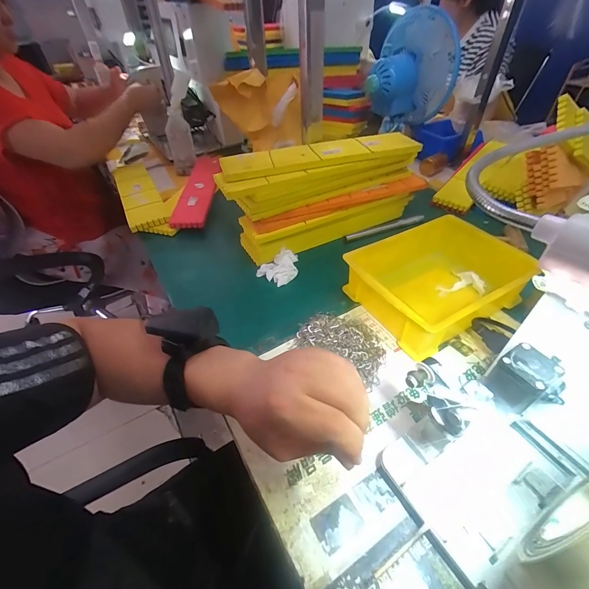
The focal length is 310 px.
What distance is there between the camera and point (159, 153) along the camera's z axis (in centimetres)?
97.1

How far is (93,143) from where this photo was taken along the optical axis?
0.79m

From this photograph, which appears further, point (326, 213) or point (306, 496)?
point (326, 213)

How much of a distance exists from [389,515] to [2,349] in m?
0.39

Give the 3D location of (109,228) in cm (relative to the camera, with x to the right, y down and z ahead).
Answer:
(-58.9, -21.0, 99.6)

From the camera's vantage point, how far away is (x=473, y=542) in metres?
0.26

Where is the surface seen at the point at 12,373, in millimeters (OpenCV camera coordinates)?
(-243, 68, 269)

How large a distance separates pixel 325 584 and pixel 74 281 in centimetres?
109.7

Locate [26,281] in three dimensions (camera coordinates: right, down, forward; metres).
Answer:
(-0.823, -0.039, 0.962)

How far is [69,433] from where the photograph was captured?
59.0cm

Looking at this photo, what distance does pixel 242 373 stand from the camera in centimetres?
27.5

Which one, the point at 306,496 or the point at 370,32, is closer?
the point at 306,496

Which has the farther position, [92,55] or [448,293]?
[92,55]

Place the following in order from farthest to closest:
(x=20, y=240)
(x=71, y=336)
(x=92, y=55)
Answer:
(x=92, y=55)
(x=20, y=240)
(x=71, y=336)

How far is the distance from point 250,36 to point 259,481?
35.99 inches

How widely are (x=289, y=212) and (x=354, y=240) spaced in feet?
0.50

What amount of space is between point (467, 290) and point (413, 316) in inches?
7.06

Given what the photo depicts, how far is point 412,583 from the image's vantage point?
26.3 cm

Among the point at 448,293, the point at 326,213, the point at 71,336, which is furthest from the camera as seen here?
the point at 326,213

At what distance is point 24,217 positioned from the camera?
897mm

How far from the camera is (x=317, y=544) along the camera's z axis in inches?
11.18

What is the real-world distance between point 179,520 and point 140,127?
3.631 ft

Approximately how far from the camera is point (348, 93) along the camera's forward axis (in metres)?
0.77
